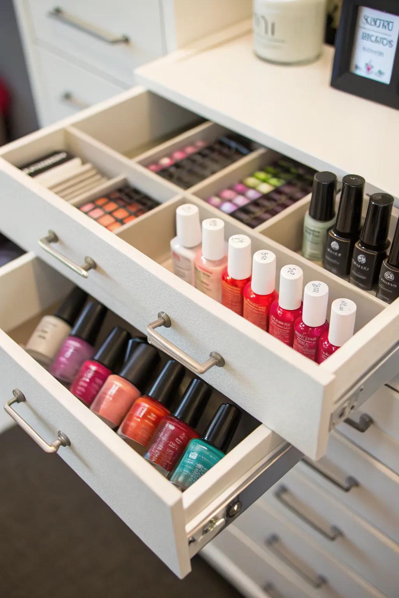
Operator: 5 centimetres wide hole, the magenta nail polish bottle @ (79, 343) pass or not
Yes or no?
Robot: yes
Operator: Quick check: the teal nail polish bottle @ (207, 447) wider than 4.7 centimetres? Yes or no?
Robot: no
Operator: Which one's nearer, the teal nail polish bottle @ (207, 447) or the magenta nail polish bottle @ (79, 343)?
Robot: the teal nail polish bottle
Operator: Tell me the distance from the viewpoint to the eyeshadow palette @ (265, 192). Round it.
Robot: around 82 centimetres
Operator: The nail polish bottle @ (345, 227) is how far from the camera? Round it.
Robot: around 71 centimetres
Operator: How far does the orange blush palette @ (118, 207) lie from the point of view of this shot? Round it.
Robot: around 82 centimetres
